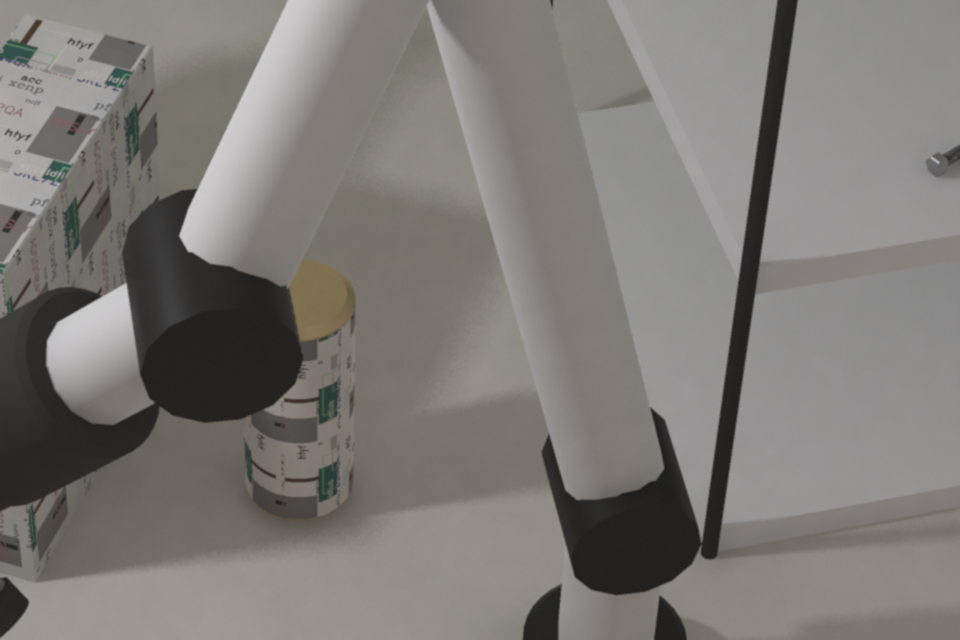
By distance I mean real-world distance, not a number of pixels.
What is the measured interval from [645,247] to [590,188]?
43.0 centimetres

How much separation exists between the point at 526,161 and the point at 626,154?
51.7 cm

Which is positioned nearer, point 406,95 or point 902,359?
point 902,359

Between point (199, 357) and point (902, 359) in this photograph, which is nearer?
point (199, 357)

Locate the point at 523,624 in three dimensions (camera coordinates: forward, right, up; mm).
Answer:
(1430, 21, -145)

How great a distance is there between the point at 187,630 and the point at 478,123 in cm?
39.4

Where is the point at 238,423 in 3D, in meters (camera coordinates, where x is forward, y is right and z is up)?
(1.514, -0.122, -0.052)

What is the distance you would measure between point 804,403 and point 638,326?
97 mm

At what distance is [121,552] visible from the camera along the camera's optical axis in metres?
1.45

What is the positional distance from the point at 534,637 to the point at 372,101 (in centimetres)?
39.8

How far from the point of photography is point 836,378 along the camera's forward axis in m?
1.53

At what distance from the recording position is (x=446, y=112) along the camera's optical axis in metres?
1.69

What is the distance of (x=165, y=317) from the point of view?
104.9 centimetres

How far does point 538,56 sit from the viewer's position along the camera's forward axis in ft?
3.61

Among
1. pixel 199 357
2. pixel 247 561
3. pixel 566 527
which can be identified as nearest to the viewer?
pixel 199 357

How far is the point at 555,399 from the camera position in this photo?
1240mm

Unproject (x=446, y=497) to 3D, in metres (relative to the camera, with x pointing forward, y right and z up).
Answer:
(1.484, -0.017, -0.088)

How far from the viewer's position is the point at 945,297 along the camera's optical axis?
61.98 inches

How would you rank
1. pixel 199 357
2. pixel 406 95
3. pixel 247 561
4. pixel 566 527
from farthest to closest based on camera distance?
pixel 406 95 > pixel 247 561 > pixel 566 527 > pixel 199 357

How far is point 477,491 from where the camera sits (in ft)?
4.88

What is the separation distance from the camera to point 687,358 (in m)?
1.53

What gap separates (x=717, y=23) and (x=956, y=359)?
0.23 metres
